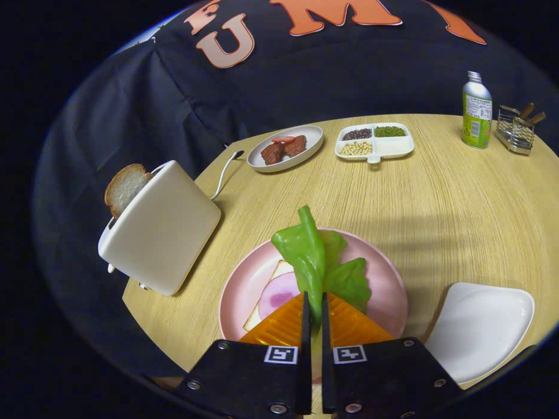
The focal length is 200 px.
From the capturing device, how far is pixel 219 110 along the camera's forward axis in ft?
2.883

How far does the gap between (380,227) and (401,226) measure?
28 mm

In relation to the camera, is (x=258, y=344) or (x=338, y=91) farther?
(x=338, y=91)

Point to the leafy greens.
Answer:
(317, 264)

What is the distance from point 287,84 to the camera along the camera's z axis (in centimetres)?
61.3

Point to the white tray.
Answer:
(481, 330)

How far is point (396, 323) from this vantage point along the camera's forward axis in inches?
4.66

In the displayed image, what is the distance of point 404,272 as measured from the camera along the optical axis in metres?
0.167

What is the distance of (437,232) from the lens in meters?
0.176

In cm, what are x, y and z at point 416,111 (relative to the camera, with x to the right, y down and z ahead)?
(42.8, -38.8, 45.0)

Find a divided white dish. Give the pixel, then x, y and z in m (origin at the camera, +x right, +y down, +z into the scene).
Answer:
(394, 147), at (0.208, -0.137, 0.302)

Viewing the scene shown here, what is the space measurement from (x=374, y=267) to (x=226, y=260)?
0.751ft

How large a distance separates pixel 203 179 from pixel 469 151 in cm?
74.5

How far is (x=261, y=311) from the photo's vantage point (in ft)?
0.579

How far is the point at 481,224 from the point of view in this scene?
14.4 cm

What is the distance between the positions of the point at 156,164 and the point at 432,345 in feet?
3.999

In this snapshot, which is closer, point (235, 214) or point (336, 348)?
point (336, 348)

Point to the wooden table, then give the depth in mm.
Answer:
(454, 208), 182 mm

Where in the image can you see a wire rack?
[515,132]

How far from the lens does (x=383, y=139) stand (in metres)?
0.330

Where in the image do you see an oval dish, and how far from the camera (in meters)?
(311, 150), 0.400 meters

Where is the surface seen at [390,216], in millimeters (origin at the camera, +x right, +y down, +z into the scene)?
(143, 10, 226)

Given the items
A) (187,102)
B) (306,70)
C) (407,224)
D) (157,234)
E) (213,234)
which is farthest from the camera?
(187,102)
